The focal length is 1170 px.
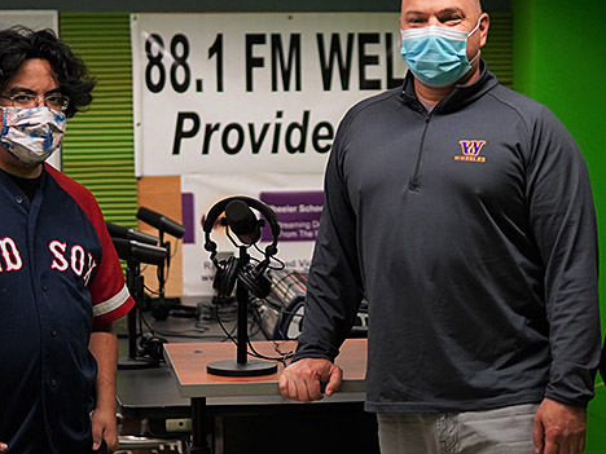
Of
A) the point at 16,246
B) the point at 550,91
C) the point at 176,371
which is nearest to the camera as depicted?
the point at 16,246

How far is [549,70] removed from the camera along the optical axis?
532cm

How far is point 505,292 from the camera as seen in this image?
7.84 feet

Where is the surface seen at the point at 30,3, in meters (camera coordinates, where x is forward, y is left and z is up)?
(5.64, 1.28, 1.06)

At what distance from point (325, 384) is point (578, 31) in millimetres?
3218

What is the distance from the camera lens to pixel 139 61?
18.6 feet

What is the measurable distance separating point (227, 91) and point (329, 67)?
508mm

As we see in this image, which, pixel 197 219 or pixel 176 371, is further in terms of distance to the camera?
pixel 197 219

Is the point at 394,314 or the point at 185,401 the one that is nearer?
the point at 394,314

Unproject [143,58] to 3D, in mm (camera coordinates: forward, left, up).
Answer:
(5676, 761, 804)

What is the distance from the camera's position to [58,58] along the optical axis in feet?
7.97

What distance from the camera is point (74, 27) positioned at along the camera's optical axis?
222 inches

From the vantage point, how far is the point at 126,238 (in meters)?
4.08

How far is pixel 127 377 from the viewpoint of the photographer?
11.9ft

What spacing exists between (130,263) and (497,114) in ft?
6.97

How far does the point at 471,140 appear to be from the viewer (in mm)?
2420

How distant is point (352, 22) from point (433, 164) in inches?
134

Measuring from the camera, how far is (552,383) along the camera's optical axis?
2.31 m

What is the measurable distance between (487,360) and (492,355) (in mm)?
16

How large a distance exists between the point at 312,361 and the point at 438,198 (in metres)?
0.50

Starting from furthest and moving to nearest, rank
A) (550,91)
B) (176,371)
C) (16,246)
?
(550,91) → (176,371) → (16,246)

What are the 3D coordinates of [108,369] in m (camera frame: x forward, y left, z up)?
(2.50, 0.41, -0.30)

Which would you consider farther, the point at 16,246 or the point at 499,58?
the point at 499,58
